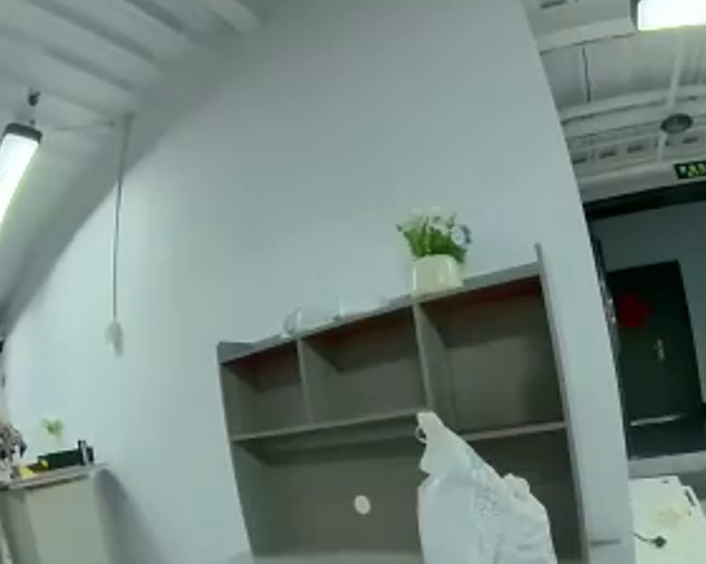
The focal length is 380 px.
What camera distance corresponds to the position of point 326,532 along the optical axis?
0.940 meters

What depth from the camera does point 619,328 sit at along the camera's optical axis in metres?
3.525

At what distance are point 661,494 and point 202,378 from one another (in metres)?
1.851

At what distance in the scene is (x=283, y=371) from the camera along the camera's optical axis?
113.6 cm

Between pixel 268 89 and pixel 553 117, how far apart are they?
1.081 m

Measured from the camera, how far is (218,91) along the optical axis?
175.7 centimetres

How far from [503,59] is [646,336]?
12.536 ft

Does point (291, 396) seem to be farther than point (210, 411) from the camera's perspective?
No

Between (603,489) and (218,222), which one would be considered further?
(218,222)

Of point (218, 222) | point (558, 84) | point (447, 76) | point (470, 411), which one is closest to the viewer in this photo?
point (470, 411)

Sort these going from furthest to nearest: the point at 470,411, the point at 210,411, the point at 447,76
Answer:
the point at 210,411 > the point at 447,76 > the point at 470,411

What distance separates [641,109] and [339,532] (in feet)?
10.741

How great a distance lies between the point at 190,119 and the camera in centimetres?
184.7

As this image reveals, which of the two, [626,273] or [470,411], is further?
[626,273]

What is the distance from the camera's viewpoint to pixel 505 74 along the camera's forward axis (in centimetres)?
94.6

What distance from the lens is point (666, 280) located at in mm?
3330

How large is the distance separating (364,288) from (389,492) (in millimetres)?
534

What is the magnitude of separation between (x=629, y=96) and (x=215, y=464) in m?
3.277

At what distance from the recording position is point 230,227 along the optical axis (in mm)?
1436

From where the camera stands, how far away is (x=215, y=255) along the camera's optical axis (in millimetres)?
1457

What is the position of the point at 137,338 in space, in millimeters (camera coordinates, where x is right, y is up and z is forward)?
(-990, -206, 1737)

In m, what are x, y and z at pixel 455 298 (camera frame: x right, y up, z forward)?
(0.203, -0.028, 0.761)

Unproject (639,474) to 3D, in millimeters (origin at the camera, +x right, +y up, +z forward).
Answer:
(2393, -1542, 2288)
